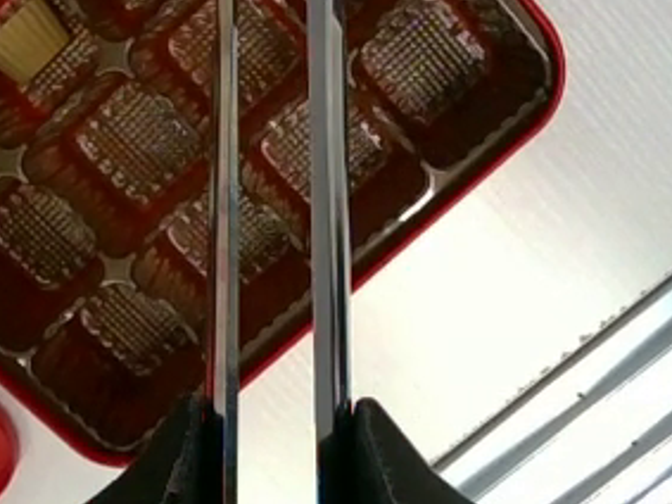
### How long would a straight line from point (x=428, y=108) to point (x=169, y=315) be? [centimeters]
~10.6cm

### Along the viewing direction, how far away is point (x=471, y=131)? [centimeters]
~27.4cm

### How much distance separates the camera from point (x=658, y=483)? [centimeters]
~35.5cm

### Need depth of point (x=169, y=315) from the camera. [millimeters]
~299mm

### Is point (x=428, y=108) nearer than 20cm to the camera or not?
no

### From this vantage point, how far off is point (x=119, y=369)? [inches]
~11.9in

